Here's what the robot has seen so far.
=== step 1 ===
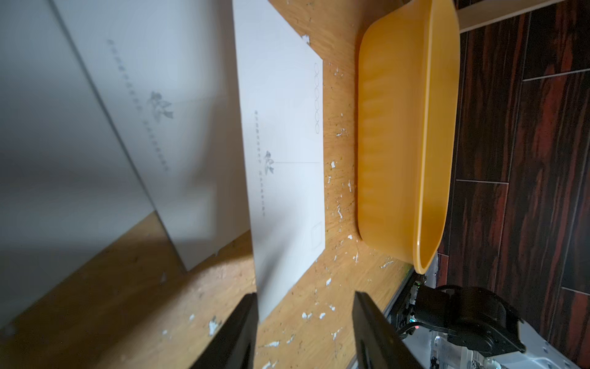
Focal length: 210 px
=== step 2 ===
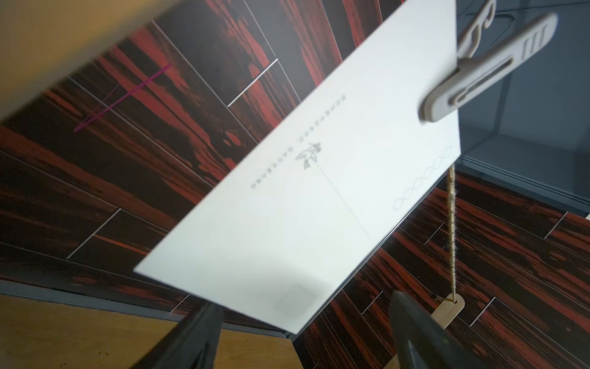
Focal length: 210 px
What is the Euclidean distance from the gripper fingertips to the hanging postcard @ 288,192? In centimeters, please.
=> 4.9cm
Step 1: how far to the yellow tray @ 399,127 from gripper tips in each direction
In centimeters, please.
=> 8.0cm right, 5.1cm up, 11.1cm forward
